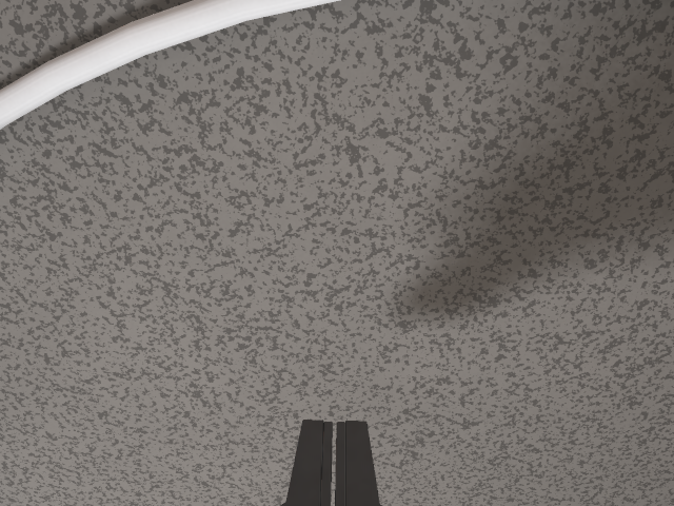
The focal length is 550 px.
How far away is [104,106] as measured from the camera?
0.116 metres

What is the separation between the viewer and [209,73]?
11.2 centimetres

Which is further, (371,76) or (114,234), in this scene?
(114,234)

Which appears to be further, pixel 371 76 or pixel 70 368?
pixel 70 368

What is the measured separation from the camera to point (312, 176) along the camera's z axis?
0.125 m

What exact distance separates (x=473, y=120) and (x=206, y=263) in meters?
0.072

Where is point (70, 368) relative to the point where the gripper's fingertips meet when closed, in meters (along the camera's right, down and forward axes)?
(-0.077, -0.011, 0.026)

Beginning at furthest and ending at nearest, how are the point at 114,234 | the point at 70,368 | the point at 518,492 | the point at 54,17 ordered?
the point at 518,492
the point at 70,368
the point at 114,234
the point at 54,17

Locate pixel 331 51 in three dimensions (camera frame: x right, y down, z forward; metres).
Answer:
(-0.001, -0.040, 0.109)

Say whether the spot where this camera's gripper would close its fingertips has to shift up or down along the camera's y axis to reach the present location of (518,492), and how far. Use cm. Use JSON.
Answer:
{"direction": "down", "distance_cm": 4.1}

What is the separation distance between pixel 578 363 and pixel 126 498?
16.1 centimetres

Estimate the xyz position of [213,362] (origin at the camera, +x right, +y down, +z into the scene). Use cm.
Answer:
(-3.6, 3.1, 16.0)

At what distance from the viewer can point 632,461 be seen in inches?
7.32

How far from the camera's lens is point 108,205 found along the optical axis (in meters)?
0.130

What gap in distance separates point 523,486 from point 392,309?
0.096 meters

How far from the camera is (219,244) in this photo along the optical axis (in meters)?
0.136

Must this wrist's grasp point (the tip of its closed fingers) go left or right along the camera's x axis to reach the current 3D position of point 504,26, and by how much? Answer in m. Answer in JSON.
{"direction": "right", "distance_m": 0.033}

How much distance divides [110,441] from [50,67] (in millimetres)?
124

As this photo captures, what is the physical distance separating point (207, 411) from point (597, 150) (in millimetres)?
131

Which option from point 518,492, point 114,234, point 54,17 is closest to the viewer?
point 54,17

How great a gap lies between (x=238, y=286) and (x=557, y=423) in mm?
110

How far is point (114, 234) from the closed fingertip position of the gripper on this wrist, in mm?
73

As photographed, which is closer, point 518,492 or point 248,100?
point 248,100

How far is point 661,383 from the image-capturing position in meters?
0.164

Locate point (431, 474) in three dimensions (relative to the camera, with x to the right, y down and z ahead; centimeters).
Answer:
(3.3, 7.6, 19.1)

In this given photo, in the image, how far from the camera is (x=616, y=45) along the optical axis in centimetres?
10.9

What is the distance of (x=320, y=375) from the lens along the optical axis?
0.163m
